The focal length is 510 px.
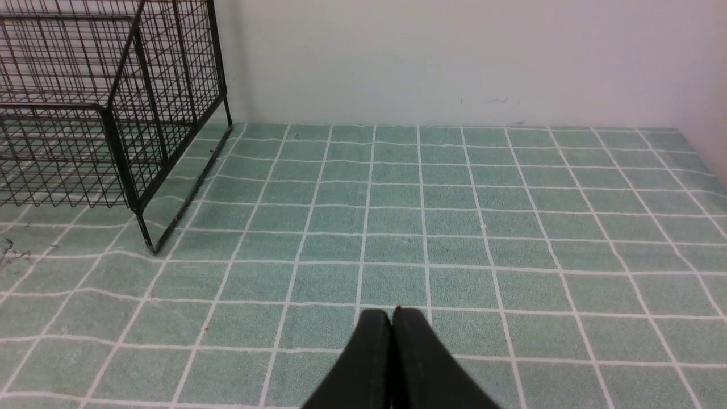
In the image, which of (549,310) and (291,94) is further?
(291,94)

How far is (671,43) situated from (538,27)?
148 millimetres

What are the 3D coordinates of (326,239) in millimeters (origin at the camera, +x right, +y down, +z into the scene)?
(-42, 22, 450)

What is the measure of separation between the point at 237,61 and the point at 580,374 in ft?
1.57

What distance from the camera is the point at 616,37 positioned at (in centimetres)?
56.2

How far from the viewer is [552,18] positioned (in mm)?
552

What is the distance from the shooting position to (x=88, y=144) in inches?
21.52

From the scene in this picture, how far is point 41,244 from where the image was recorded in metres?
0.43

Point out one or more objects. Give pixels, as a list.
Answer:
- rack (108, 108)

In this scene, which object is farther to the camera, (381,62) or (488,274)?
(381,62)

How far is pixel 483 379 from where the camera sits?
0.33 metres

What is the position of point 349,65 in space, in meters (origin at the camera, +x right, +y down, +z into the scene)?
(-0.028, -0.170, 0.590)

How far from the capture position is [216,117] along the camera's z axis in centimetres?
64.0

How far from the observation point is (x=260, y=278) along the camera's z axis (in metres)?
0.41

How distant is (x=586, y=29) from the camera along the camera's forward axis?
55.8cm

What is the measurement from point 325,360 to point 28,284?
237 millimetres

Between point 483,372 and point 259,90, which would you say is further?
point 259,90

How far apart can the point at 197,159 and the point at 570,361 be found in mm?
424
